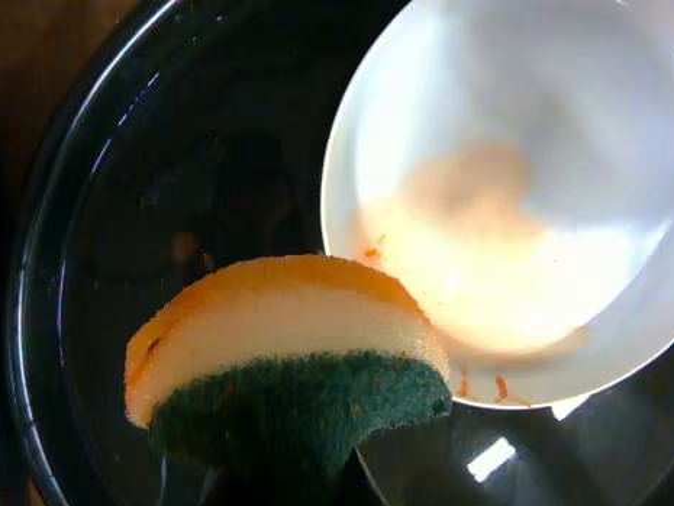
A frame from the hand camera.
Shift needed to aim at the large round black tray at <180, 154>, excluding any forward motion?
4.8 centimetres left, 2.8 centimetres up
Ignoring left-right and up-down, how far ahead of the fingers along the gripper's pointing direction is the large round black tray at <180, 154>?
about 11.9 centimetres
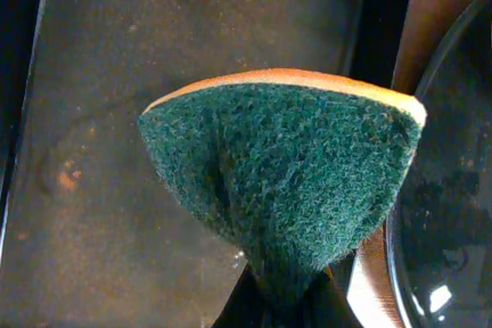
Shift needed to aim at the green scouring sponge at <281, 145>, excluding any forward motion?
0.1 centimetres left, 4.0 centimetres up
